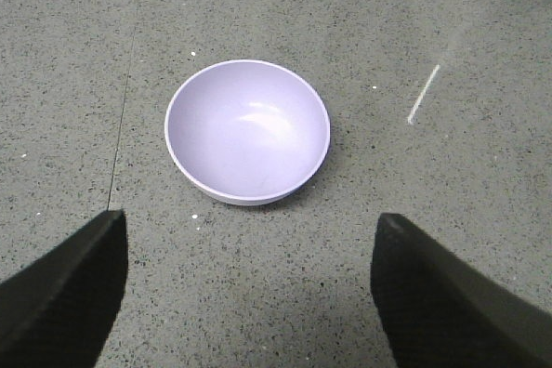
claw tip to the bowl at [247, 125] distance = 30.0 cm
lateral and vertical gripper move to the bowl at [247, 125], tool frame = left 0.3 cm and down 7.5 cm
